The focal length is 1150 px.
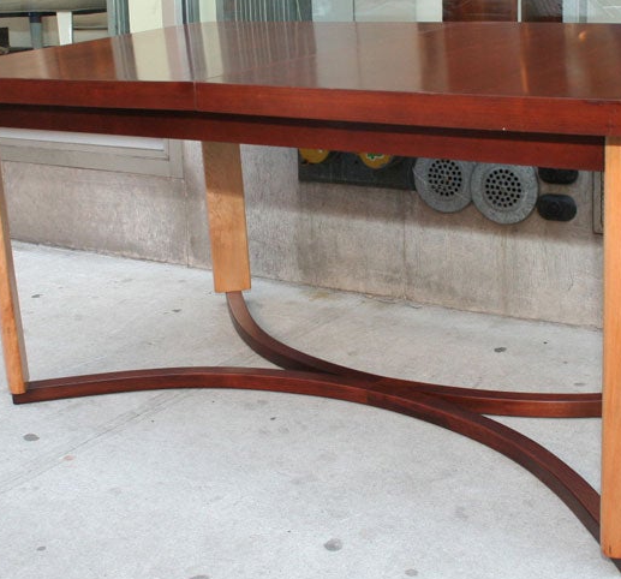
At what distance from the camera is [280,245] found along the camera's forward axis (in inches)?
123

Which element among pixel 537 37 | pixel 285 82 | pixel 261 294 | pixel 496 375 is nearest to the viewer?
pixel 285 82

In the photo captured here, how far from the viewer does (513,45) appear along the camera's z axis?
191 centimetres

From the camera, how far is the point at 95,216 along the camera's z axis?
351cm

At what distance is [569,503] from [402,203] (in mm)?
1220

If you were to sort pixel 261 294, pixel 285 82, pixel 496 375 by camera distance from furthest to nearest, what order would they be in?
pixel 261 294, pixel 496 375, pixel 285 82

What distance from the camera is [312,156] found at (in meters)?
2.95

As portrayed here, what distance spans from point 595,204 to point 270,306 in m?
0.87

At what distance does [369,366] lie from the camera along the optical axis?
2.49 metres

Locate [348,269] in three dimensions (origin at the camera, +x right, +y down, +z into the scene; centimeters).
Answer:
(10, -5, 300)

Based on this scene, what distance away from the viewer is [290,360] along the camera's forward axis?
2.44 meters

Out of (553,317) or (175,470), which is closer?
(175,470)

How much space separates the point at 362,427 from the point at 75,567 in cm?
64

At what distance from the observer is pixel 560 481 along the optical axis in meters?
1.81

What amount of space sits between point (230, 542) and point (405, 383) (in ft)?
1.90

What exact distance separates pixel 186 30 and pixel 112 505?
116 centimetres

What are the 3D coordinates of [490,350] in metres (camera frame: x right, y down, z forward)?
(0.40, 0.13, 2.54)

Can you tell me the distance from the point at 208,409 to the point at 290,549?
59cm

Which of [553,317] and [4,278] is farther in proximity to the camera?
[553,317]

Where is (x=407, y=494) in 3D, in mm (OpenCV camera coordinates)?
(161, 336, 1902)

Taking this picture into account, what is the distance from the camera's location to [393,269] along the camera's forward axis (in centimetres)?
292

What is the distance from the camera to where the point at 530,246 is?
8.80 feet

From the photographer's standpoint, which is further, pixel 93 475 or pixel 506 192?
pixel 506 192
